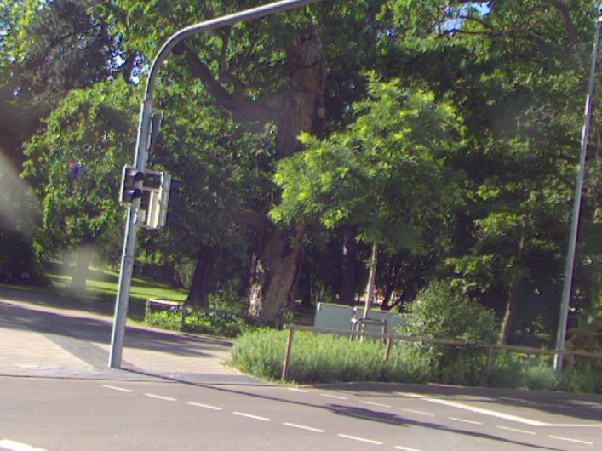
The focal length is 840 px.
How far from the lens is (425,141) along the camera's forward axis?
17.6 m

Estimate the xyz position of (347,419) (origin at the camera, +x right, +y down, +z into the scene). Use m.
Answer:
(0.59, 2.44, 11.02)

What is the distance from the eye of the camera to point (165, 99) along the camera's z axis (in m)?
24.7

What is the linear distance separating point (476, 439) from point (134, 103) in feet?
55.8

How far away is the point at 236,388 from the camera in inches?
510

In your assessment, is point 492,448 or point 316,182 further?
point 316,182

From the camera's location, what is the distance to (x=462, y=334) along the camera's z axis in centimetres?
1783

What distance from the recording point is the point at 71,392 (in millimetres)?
10159

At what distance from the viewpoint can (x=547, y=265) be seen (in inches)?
2054

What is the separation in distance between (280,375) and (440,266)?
39.0 metres

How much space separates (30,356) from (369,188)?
25.6 ft

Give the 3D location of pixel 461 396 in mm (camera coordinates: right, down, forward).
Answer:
(2950, 3134, 16246)

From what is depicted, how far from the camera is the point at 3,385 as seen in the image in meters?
10.1

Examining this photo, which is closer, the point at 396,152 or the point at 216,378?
the point at 216,378

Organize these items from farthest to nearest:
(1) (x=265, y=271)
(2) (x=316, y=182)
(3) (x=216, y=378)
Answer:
(1) (x=265, y=271) > (2) (x=316, y=182) > (3) (x=216, y=378)

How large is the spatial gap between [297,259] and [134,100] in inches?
287

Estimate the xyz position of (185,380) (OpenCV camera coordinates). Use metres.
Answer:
(-1.81, 2.33, 12.86)

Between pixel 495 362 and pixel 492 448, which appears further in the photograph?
pixel 495 362

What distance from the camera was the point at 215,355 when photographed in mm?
17959

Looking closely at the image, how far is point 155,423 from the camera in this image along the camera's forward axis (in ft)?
28.6

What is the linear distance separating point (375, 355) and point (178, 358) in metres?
3.72

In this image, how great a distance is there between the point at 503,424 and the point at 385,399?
2.01 meters

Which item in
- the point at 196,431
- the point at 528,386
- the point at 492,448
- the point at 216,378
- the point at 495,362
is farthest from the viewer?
the point at 495,362
